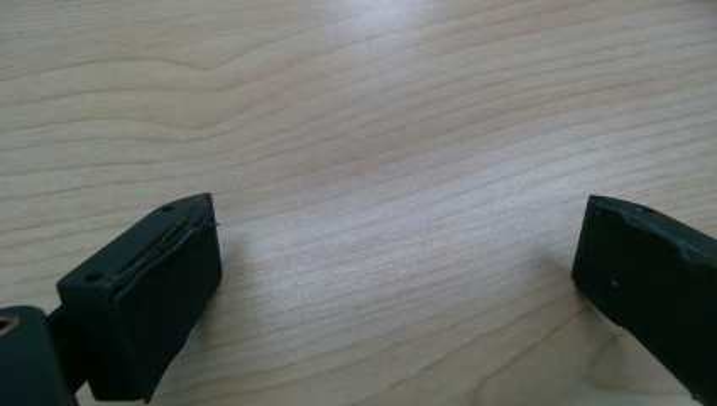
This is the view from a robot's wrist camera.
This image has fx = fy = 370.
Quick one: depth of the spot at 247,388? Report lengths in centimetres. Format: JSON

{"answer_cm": 8.4}

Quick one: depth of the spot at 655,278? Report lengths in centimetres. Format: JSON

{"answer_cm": 6.0}

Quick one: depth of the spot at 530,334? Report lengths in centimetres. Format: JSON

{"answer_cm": 8.8}

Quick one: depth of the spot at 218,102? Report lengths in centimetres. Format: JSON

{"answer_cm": 11.8}

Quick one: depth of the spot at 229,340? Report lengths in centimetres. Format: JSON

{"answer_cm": 8.8}

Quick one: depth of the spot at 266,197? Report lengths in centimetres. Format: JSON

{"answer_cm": 10.4}

